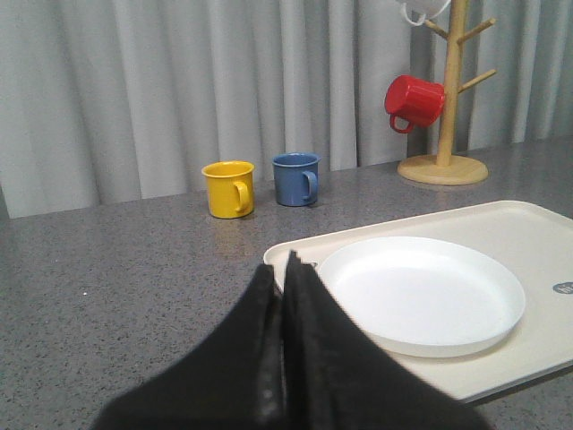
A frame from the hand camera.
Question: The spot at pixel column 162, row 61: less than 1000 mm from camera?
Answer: yes

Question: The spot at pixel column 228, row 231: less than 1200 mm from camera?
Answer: yes

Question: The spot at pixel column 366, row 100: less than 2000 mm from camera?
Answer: yes

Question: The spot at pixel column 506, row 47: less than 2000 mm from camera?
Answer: yes

